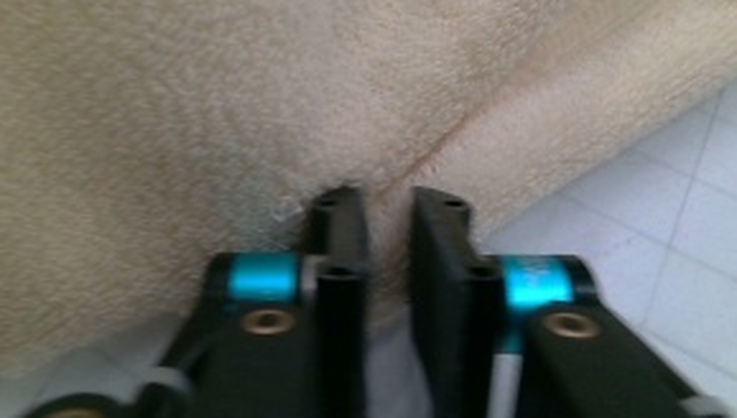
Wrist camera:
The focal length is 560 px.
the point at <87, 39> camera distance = 7.2 centimetres
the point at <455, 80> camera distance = 10.4 centimetres
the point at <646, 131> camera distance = 11.9 centimetres
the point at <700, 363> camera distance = 11.3 centimetres
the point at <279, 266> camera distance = 7.9 centimetres
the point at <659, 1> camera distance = 12.3 centimetres
